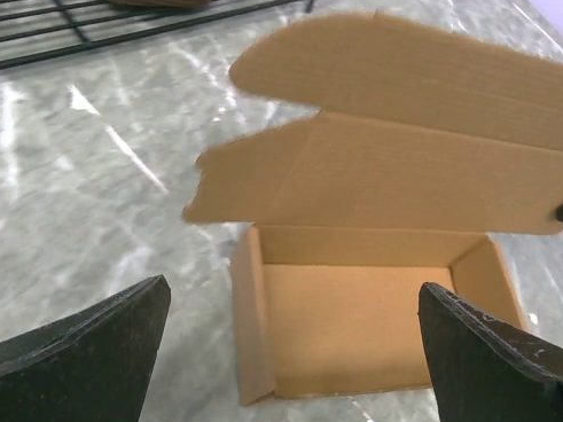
Q: Can you see whether the spot at (360, 131) or the spot at (185, 255) is farther from the camera? Format: JSON
A: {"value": "spot at (185, 255)"}
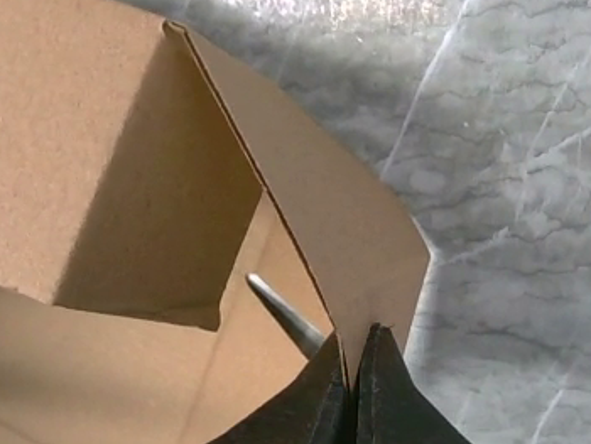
Q: Can you see whether the spot at (183, 365) or the spot at (527, 372) is farther from the camera? Format: JSON
A: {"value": "spot at (183, 365)"}
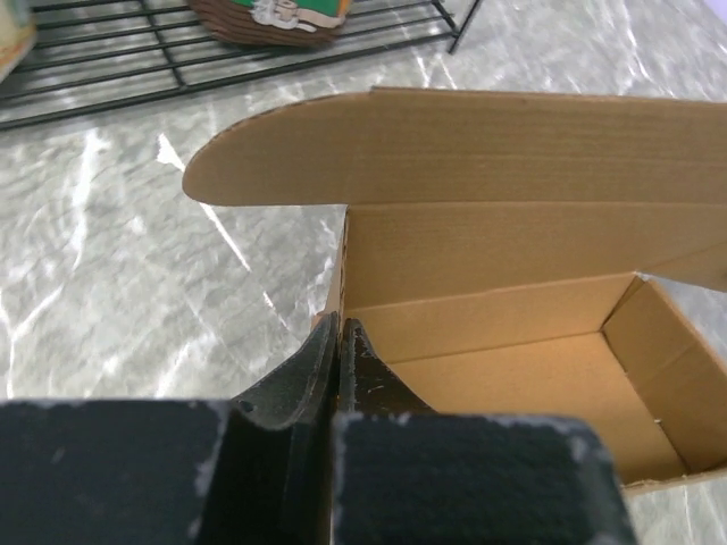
Q: Can you see whether the spot at (512, 73) or the spot at (457, 284) is farther from the camera? Format: JSON
A: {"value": "spot at (512, 73)"}
